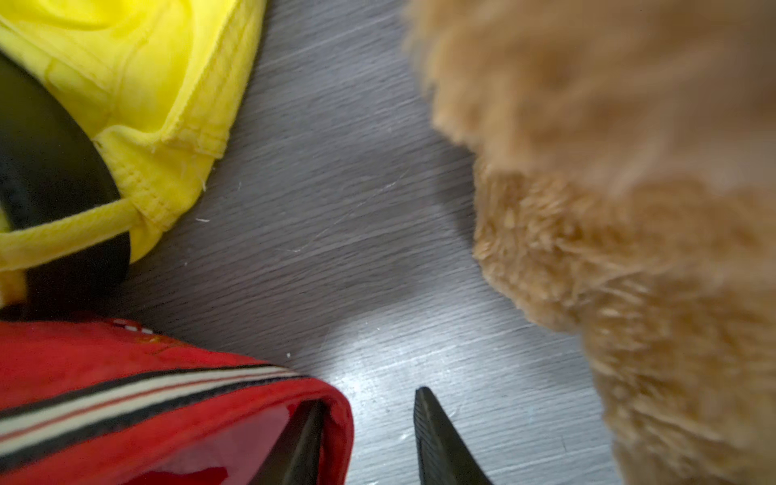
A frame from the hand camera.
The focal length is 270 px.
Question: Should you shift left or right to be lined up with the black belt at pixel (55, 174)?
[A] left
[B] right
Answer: A

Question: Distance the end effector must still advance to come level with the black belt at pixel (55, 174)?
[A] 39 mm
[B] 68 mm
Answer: A

